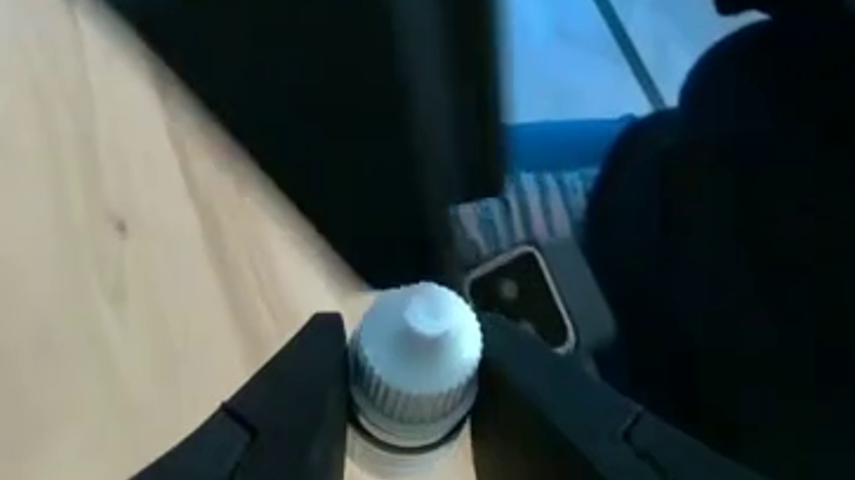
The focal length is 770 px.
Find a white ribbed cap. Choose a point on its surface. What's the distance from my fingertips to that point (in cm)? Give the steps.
Where the fingertips would meet: pixel (402, 348), depth: about 11.0 cm
White ribbed cap: pixel (413, 356), depth: about 8.6 cm
Ahead = object depth - fingertip depth = 8.6 - 11.0 = -2.4 cm
Right of the fingertips: about -0.1 cm
Down from the fingertips: about -0.3 cm
Total distance = sqrt(ahead^2 + right^2 + down^2) = sqrt((-2.4)^2 + (-0.1)^2 + (-0.3)^2) = 2.4 cm
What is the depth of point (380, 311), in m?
0.091
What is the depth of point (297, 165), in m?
0.071
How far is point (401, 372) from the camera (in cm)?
8.7
